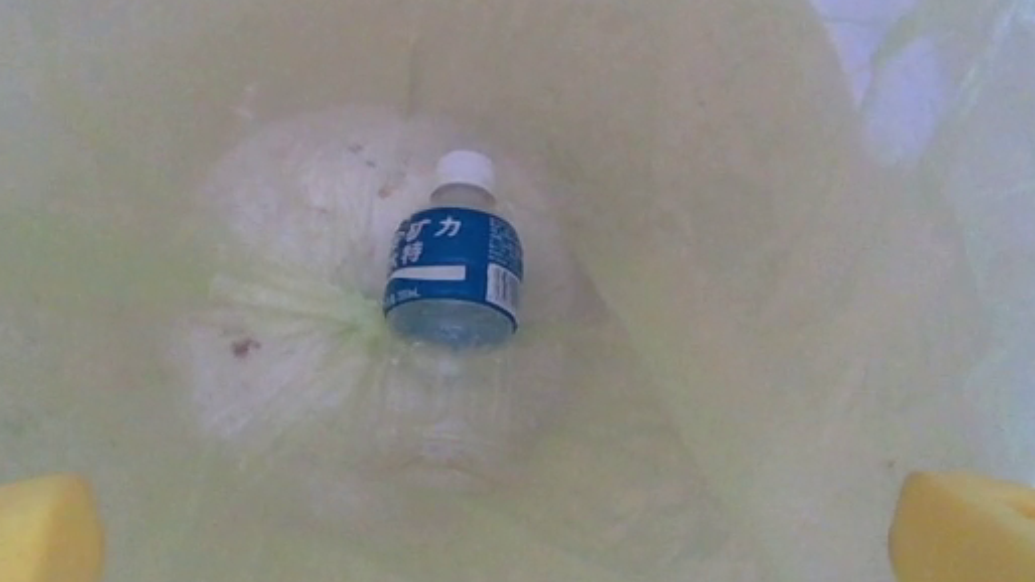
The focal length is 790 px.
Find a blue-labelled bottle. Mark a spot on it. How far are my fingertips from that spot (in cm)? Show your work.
Where the fingertips would meet: at (494, 515), depth ≈ 9.3 cm
Blue-labelled bottle: at (452, 293), depth ≈ 35.0 cm
Forward = object depth - fingertip depth = 35.0 - 9.3 = 25.7 cm
Right of the fingertips ≈ -1.7 cm
Down from the fingertips ≈ -0.1 cm
Straight-line distance = √(forward² + right² + down²) = √(25.7² + (-1.7)² + (-0.1)²) = 25.8 cm
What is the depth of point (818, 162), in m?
0.203
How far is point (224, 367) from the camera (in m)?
0.394
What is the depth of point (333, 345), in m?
0.394
